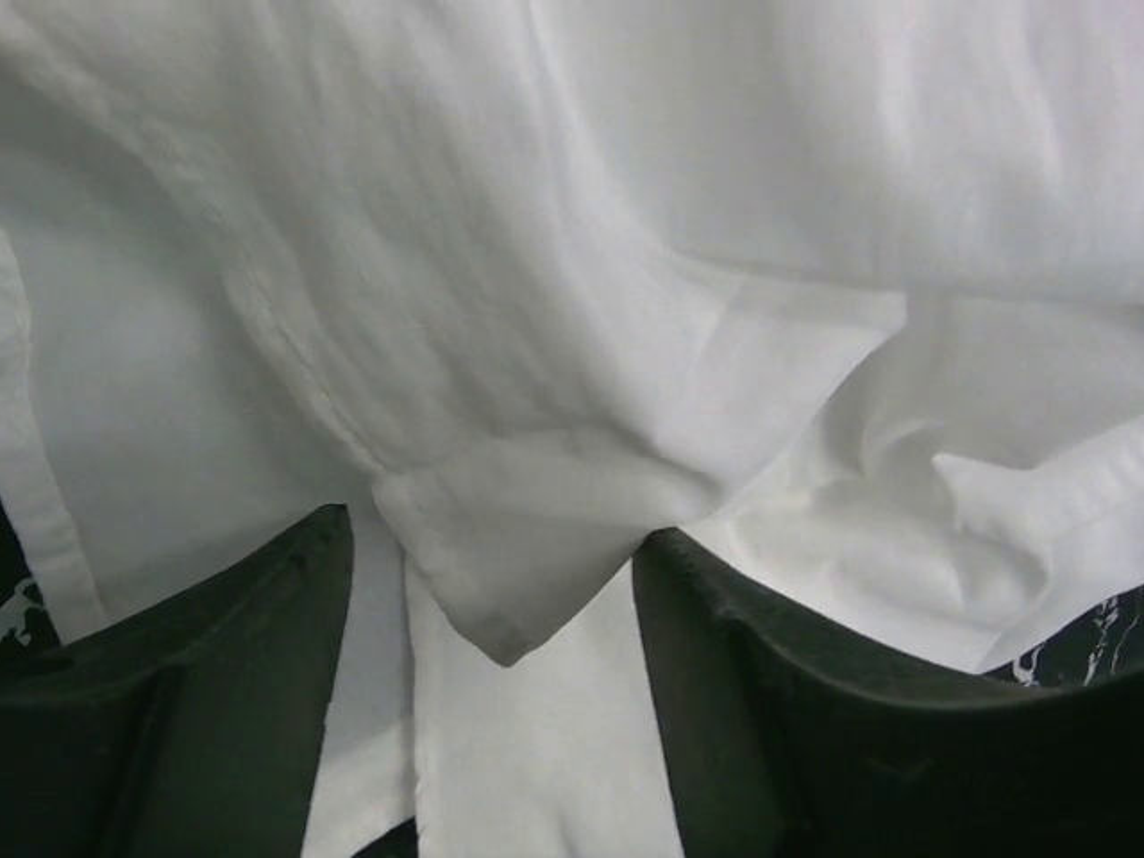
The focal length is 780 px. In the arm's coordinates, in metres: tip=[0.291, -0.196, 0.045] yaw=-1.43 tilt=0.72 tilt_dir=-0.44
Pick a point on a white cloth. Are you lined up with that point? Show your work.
White cloth: pixel (780, 272)
Where the gripper would land, going straight down: (488, 528)
Gap right in the picture ≈ 0.044 m
Gap up in the picture ≈ 0.049 m
Picture right, in the arm's axes = (cos(yaw), sin(yaw)) = (cos(-1.43), sin(-1.43)) = (0.140, -0.990)
Picture up, in the arm's axes = (-sin(yaw), cos(yaw)) = (0.990, 0.140)
Move = gap right · picture right + gap up · picture up = 0.044 · (0.140, -0.990) + 0.049 · (0.990, 0.140) = (0.055, -0.037) m
Goal = tip + move = (0.291, -0.196) + (0.055, -0.037) = (0.346, -0.233) m
Distance to move = √(0.055² + (-0.037)²) = 0.066 m
Lined up (within 0.02 m)? 0.066 ≥ 0.02, so no
